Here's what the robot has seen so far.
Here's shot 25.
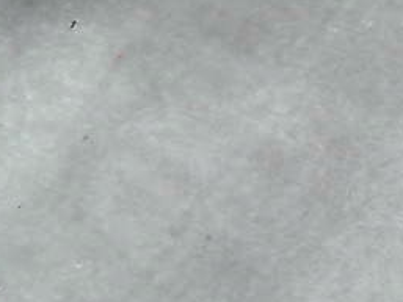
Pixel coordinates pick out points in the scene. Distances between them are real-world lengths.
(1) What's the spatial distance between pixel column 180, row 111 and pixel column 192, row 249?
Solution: The distance separating pixel column 180, row 111 and pixel column 192, row 249 is roughly 7.5 centimeters.
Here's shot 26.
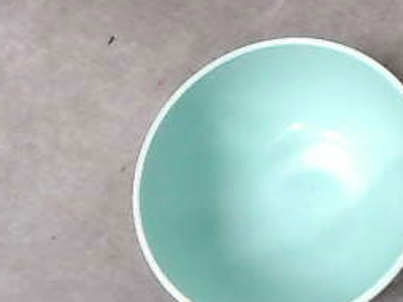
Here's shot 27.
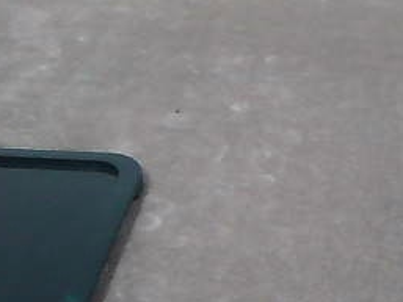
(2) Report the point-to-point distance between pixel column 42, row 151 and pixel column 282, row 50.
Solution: Pixel column 42, row 151 and pixel column 282, row 50 are 22.0 centimeters apart.
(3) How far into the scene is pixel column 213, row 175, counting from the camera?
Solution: The distance from the camera to pixel column 213, row 175 is 39.4 centimeters.
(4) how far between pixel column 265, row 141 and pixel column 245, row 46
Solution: The distance separating pixel column 265, row 141 and pixel column 245, row 46 is roughly 15.4 centimeters.
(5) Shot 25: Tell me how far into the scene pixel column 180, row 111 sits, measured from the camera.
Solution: The estimated depth of pixel column 180, row 111 from the camera is 36.3 centimeters.
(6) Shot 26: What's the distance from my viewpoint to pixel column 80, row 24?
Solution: The camera sees pixel column 80, row 24 at a depth of 40.9 centimeters.
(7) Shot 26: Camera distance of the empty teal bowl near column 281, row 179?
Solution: The depth of the empty teal bowl near column 281, row 179 is 32.8 centimeters.
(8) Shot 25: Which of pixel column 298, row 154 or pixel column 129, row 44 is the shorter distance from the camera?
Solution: Weighing pixel column 298, row 154 against pixel column 129, row 44 for camera distance, the nearer is pixel column 298, row 154.
